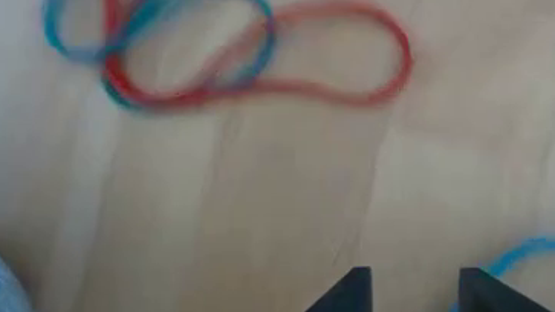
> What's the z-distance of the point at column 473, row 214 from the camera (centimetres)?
Depth: 12.9 cm.
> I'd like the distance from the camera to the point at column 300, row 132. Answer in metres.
It's 0.146 m away.
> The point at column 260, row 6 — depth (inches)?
6.1 in.
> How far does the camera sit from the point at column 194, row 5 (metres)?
About 0.160 m from the camera.
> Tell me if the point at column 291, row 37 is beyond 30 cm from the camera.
no
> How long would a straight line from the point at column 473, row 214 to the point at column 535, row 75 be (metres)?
Around 0.042 m.
